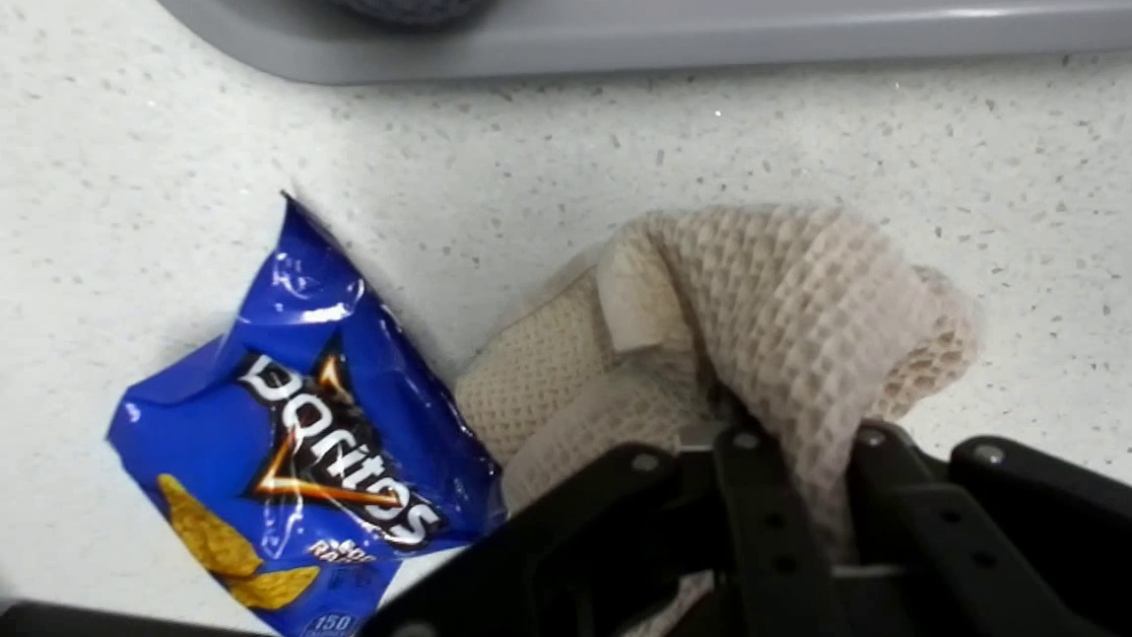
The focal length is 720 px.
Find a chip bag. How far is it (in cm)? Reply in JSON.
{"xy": [315, 420], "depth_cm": 23.8}
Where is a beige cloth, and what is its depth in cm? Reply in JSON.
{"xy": [788, 301], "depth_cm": 13.9}
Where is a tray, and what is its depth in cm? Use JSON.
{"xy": [690, 44], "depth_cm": 17.4}
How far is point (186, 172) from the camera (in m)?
0.237
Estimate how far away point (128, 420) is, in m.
0.233
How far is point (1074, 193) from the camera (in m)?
0.197
